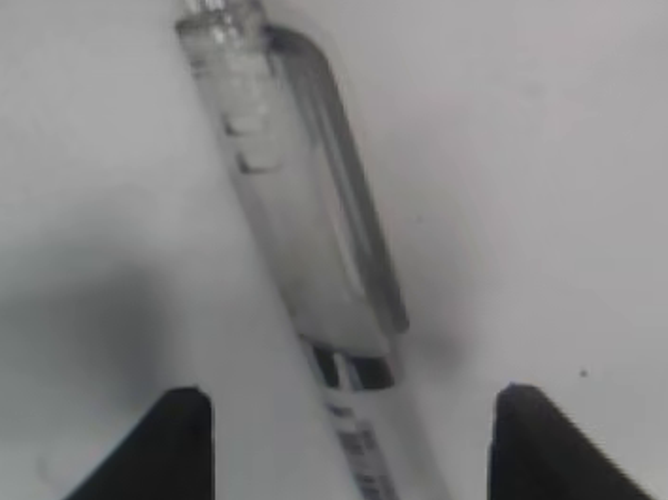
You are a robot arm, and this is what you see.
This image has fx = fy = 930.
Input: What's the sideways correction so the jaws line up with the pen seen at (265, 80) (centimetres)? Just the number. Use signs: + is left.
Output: 1
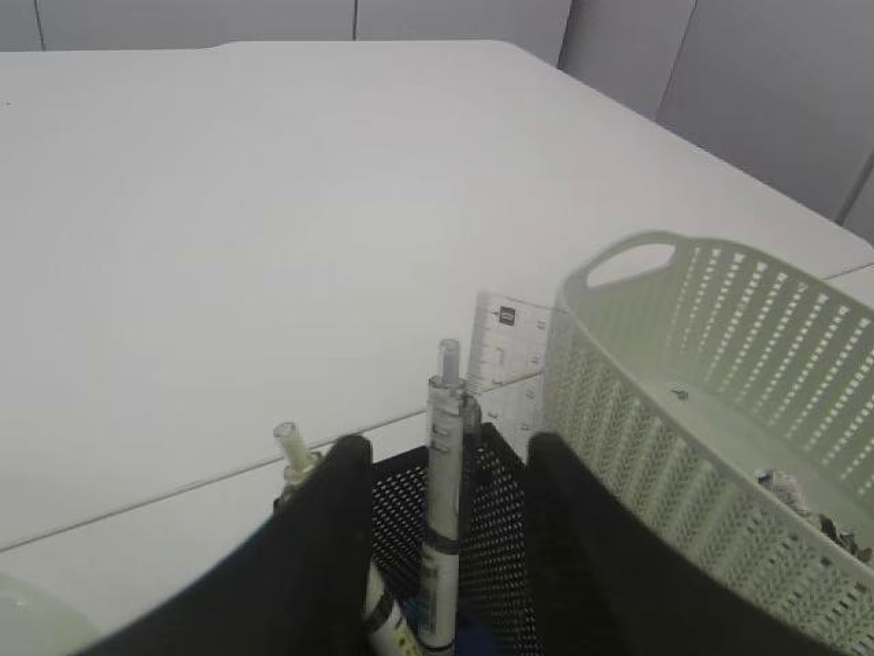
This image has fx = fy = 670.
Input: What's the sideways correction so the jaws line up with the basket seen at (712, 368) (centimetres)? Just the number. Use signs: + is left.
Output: -16
